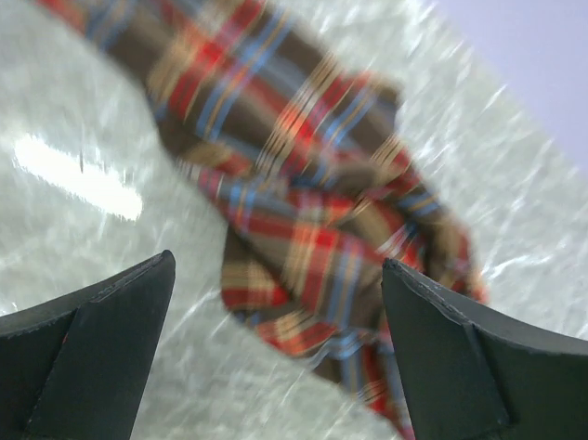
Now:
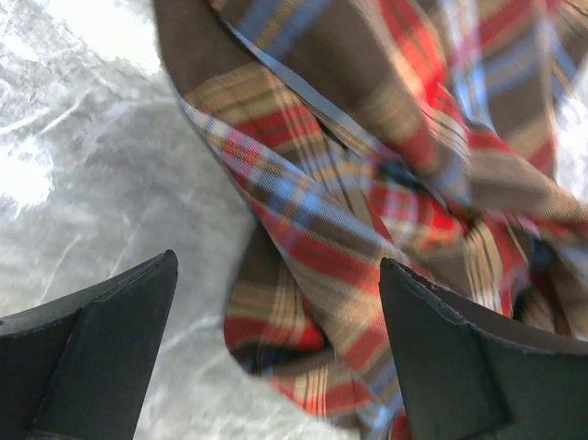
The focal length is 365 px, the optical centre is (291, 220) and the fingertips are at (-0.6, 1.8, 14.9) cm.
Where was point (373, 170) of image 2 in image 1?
[288, 181]
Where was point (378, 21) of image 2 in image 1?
[264, 105]
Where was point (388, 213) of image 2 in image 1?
[302, 203]
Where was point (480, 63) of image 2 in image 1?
[332, 116]
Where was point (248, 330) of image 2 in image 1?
[238, 297]
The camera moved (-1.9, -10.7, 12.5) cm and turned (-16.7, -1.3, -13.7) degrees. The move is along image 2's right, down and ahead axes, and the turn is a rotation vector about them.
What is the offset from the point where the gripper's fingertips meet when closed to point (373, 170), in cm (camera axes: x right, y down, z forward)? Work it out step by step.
Same point in image 1: (288, 181)
Lens distortion: small
With the camera's turn undone = (288, 181) rotated by (16.7, 1.3, 13.7) degrees = (320, 69)
Parallax in y = 69 - 170 = -101 px
Pixels from centre = 69 - 220 = -151 px
Depth = (focal length × move down - pixels from centre × move ahead) / parallax = (365 × (-10.7) - (-151) × 12.5) / (-101) = (-3905.5 - (-1887.5)) / (-101) = -2018 / (-101) = 20.0 cm
Right of the camera = (x - centre x) × depth / focal length = (373 - 291) × 20.0 / 365 = 4.5 cm
Down from the camera = (y - centre y) × depth / focal length = (170 - 220) × 20.0 / 365 = -2.7 cm
Offset = (right, down, depth) - fingertips = (4.5, -2.7, 20.0) - (-0.6, 1.8, 14.9) = (5.1, -4.5, 5.1) cm
If I closed now, would that point be between the fingertips? no
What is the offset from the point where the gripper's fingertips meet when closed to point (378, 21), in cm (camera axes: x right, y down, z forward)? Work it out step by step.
Same point in image 1: (264, 105)
Lens distortion: small
With the camera's turn undone = (264, 105) rotated by (16.7, 1.3, 13.7) degrees = (315, -30)
Parallax in x = 315 - 378 = -63 px
Pixels from centre = 315 - 291 = 24 px
Depth = (focal length × move right - pixels from centre × move ahead) / parallax = (365 × (-1.9) - 24 × 12.5) / (-63) = (-693.5 - 300) / (-63) = -993.5 / (-63) = 15.8 cm
Right of the camera = (x - centre x) × depth / focal length = (378 - 291) × 15.8 / 365 = 3.8 cm
Down from the camera = (y - centre y) × depth / focal length = (21 - 220) × 15.8 / 365 = -8.6 cm
Offset = (right, down, depth) - fingertips = (3.8, -8.6, 15.8) - (-0.6, 1.8, 14.9) = (4.4, -10.4, 0.9) cm
If I closed now, would that point be between the fingertips? no
